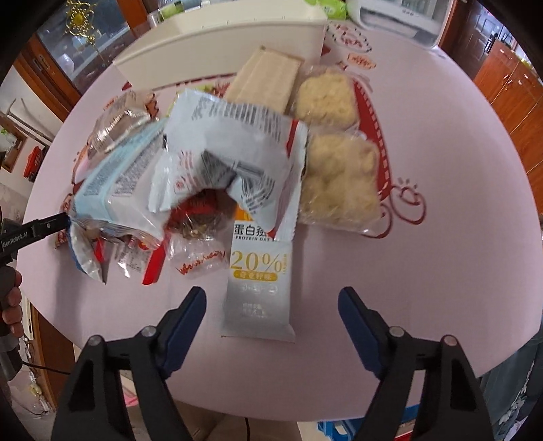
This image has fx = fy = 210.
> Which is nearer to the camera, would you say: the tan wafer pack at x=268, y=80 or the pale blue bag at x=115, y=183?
The pale blue bag
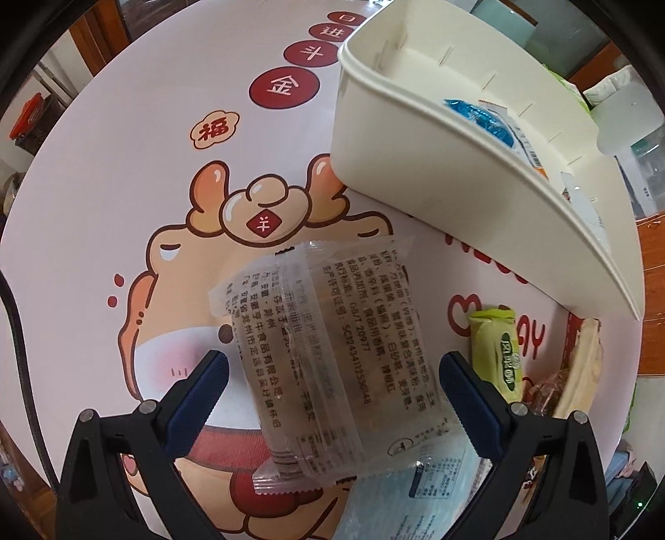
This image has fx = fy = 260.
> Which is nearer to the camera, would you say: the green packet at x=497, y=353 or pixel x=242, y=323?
Pixel x=242, y=323
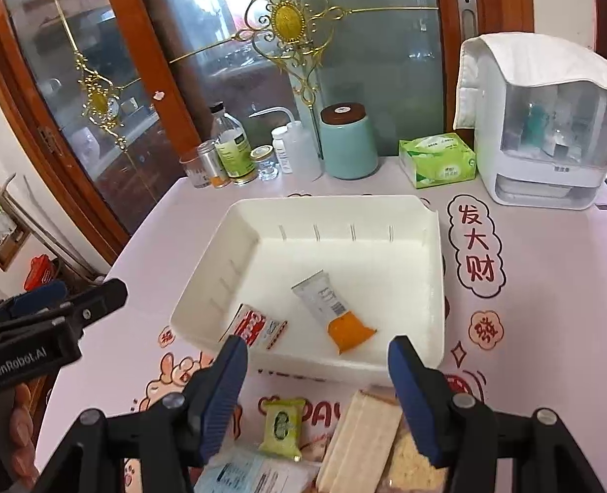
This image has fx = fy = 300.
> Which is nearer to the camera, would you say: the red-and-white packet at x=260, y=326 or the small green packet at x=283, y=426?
The small green packet
